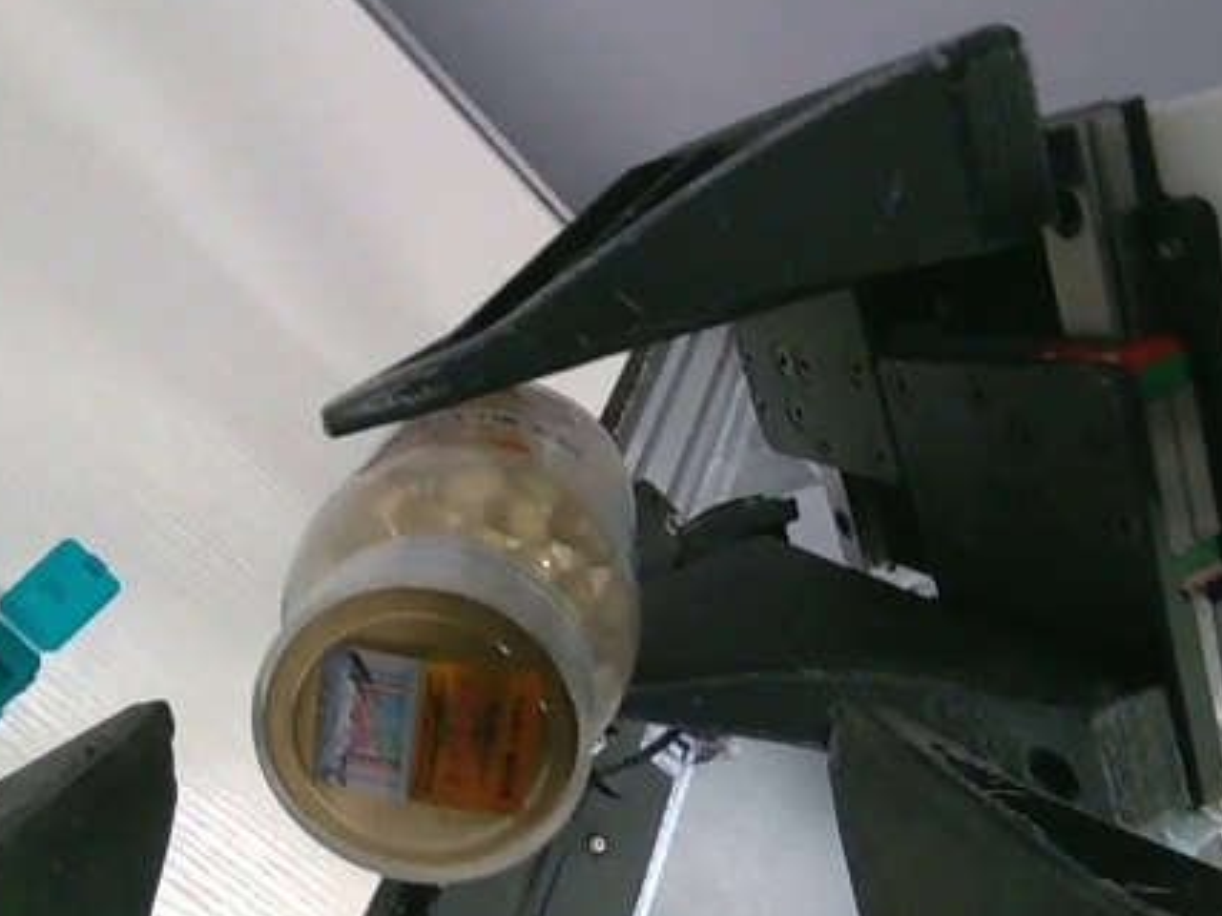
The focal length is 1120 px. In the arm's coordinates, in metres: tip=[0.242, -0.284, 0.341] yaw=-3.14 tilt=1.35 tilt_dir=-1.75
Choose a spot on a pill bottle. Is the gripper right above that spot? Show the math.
Pill bottle: pixel (445, 668)
Going straight down, the gripper lands at: (502, 722)
Gap right in the image ≈ -0.019 m
Gap up in the image ≈ 0.000 m
Image right, in the arm's axes = (cos(yaw), sin(yaw)) = (cos(-3.14), sin(-3.14)) = (-1.000, -0.002)
Image up, in the arm's axes = (-sin(yaw), cos(yaw)) = (0.002, -1.000)
Move = gap right * image right + gap up * image up = -0.019 * (-1.000, -0.002) + 0.000 * (0.002, -1.000) = (0.019, 0.000) m
Target = tip + move = (0.242, -0.284) + (0.019, 0.000) = (0.261, -0.284) m
Length of the move = sqrt(0.019^2 + 0.000^2) = 0.019 m
Lined up (within 0.02 m)? 0.019 < 0.02, so yes
